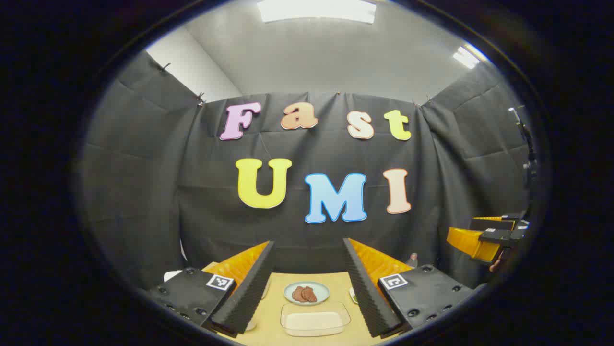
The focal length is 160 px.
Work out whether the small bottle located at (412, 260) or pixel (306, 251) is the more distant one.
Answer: It's pixel (306, 251).
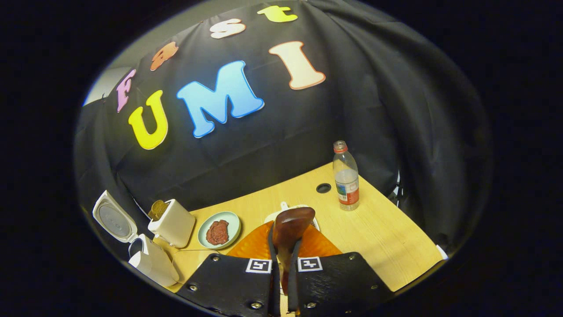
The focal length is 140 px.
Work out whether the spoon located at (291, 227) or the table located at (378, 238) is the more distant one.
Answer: It's the table.
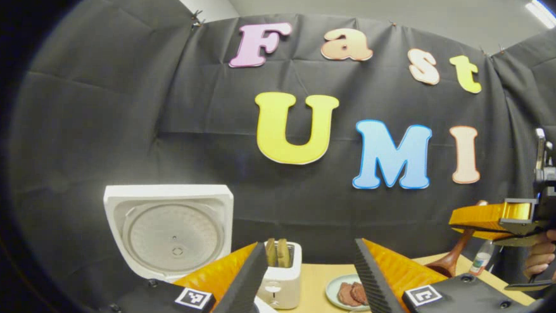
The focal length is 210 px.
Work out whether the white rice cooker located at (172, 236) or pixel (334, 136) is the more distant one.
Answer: It's pixel (334, 136).
